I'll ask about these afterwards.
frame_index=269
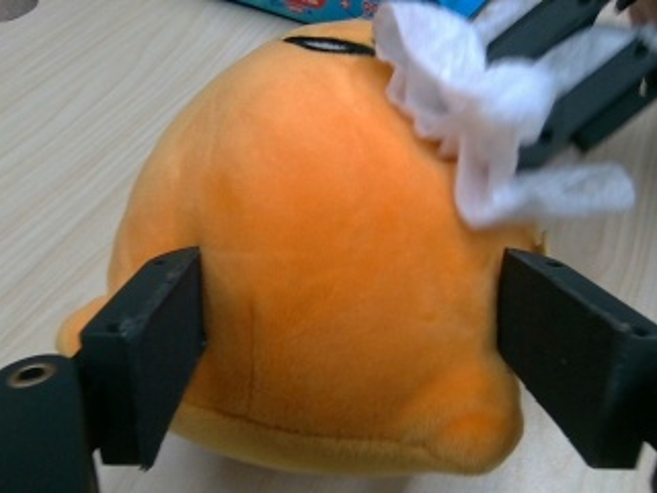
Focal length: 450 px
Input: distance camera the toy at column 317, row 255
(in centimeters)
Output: The depth is 8.4 centimeters.
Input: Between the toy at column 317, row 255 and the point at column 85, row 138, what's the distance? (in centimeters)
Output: Close to 22.1 centimeters.
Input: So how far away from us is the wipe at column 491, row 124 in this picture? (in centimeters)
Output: Roughly 9.7 centimeters from the viewpoint.
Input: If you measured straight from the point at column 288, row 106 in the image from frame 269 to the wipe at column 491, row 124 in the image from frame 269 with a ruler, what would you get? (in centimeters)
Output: That's roughly 4.4 centimeters.
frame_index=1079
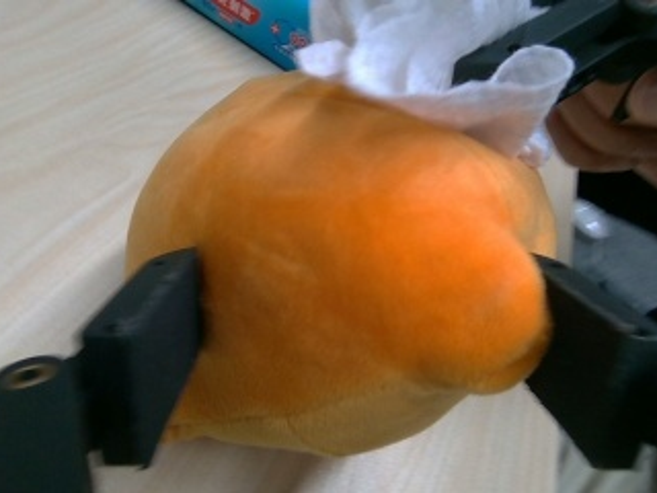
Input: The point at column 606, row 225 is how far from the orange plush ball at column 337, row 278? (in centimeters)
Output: It comes to 173.6 centimeters.
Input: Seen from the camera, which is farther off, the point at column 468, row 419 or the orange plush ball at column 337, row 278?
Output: Looks like the point at column 468, row 419.
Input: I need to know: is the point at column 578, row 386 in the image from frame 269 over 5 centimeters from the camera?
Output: yes
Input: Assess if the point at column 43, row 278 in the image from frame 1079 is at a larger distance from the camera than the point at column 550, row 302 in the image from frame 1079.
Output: yes
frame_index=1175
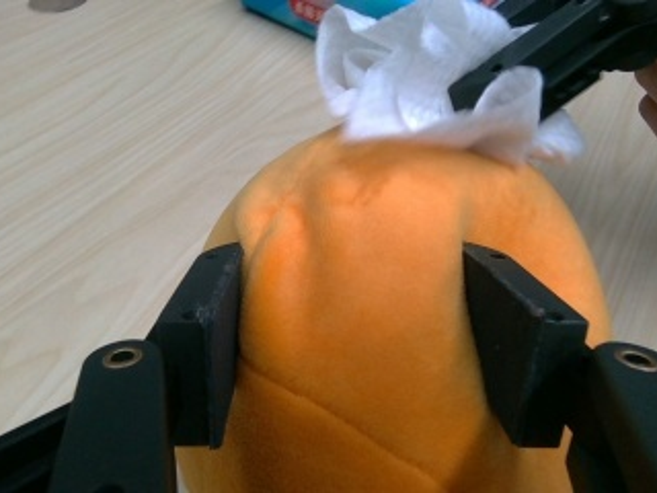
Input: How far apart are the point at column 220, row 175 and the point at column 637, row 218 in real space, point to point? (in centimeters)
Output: Somewhere around 22.2 centimeters.
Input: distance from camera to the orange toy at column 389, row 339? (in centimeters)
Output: About 8.3 centimeters from the camera.
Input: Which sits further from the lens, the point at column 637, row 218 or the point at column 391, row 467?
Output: The point at column 637, row 218 is more distant.
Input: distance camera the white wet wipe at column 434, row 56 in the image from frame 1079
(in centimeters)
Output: It's about 10.4 centimeters away.
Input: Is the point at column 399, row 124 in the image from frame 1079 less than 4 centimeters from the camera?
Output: no
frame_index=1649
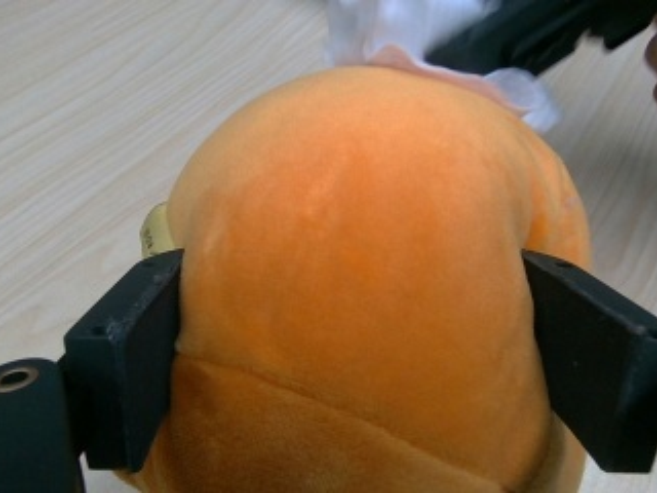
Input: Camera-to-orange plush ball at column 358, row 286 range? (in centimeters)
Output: It's 7.4 centimeters away.
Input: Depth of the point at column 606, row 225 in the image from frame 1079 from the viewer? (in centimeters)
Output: Close to 153.4 centimeters.
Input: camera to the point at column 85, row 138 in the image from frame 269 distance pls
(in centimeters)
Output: Around 24.6 centimeters.
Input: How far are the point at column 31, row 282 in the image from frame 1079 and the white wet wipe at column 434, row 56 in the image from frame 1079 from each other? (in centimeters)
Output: Close to 15.6 centimeters.
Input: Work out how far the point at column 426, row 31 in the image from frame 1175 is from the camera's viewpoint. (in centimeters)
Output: The point at column 426, row 31 in the image from frame 1175 sits about 12.2 centimeters away.
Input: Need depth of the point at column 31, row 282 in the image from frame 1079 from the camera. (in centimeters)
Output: Somewhere near 15.9 centimeters.
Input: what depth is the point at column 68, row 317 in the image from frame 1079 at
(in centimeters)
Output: That's 15.6 centimeters.
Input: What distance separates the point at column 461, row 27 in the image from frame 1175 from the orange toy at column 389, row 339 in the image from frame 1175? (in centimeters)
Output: Around 9.1 centimeters, point to point.
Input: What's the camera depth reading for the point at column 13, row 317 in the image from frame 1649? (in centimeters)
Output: Depth: 18.0 centimeters.
